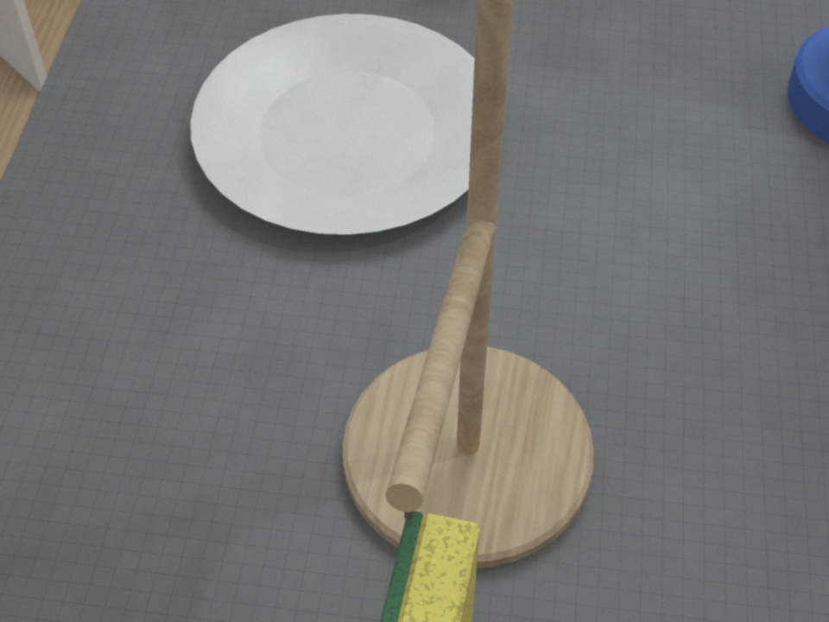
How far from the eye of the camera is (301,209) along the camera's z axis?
34.57 inches

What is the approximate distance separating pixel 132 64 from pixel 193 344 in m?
0.277

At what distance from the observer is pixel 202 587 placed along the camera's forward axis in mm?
722

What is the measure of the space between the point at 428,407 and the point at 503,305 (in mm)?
370

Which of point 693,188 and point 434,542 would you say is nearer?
point 434,542

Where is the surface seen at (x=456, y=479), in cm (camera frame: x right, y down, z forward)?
(2.5, 9.9, 74.8)

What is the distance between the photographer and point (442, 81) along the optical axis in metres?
0.957

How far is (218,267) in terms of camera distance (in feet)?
2.833

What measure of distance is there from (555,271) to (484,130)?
1.077 ft

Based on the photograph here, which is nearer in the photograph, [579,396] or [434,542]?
[434,542]

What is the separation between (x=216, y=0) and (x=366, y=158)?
8.68 inches

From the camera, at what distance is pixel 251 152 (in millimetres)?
919

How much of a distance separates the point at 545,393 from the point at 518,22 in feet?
1.193

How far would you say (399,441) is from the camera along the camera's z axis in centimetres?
76.4

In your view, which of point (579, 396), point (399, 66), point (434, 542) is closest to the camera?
point (434, 542)

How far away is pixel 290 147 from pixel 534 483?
0.326m

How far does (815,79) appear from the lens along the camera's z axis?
3.029ft

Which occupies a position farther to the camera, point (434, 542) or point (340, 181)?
point (340, 181)

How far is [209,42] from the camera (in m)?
1.000

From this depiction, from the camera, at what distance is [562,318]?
2.745 feet

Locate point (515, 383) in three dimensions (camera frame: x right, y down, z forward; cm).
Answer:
(6.2, 4.5, 78.9)

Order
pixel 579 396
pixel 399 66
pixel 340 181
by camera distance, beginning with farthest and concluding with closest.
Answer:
1. pixel 399 66
2. pixel 340 181
3. pixel 579 396

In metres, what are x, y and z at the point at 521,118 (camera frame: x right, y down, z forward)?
(0.080, -0.143, 0.949)
